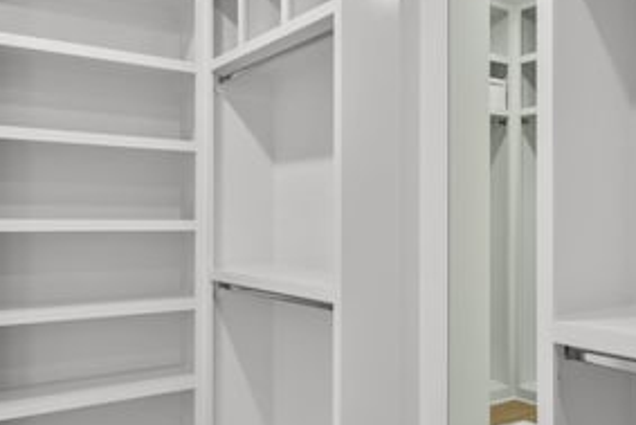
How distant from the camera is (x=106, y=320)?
10.2 feet

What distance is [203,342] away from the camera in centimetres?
307

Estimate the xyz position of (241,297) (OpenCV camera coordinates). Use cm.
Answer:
(-33, 39, 308)

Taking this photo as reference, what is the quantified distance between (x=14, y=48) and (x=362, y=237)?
5.33 ft

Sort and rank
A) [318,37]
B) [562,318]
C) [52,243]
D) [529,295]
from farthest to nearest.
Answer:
[52,243] → [318,37] → [529,295] → [562,318]

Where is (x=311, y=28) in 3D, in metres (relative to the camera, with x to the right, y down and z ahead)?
(-0.01, -0.63, 2.34)

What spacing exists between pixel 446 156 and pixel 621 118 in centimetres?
71

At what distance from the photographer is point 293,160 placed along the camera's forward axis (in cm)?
299

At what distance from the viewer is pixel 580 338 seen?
1.31 meters

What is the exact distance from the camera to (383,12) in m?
2.20

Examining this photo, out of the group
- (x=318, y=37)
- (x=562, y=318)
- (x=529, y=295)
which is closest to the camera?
(x=562, y=318)

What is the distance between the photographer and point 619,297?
1.52 m

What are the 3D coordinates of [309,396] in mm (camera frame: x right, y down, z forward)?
(-23, 800, 2889)

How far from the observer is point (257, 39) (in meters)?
2.61

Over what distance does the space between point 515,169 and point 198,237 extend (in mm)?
1589

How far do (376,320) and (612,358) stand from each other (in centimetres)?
99

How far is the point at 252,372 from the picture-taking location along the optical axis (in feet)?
10.2

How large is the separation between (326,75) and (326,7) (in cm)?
58

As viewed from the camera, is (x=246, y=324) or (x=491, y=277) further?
(x=246, y=324)

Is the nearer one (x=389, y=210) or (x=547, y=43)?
(x=547, y=43)

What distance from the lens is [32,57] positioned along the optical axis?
298 cm

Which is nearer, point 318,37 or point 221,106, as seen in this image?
point 318,37

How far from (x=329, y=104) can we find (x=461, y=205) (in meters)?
0.85
